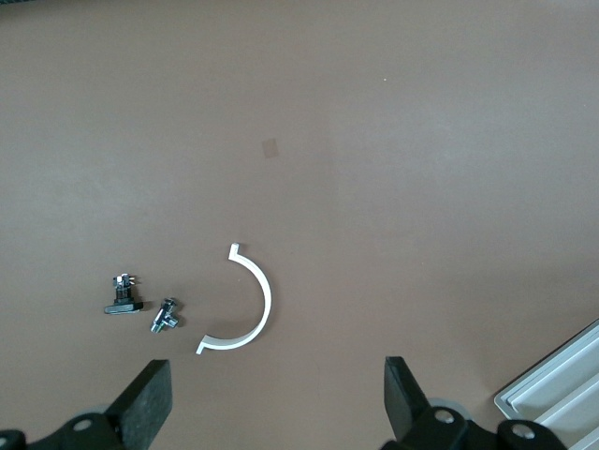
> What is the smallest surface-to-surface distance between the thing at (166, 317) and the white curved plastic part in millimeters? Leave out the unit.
47
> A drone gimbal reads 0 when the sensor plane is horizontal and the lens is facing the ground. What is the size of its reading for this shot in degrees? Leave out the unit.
4
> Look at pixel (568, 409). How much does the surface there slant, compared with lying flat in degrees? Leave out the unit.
58
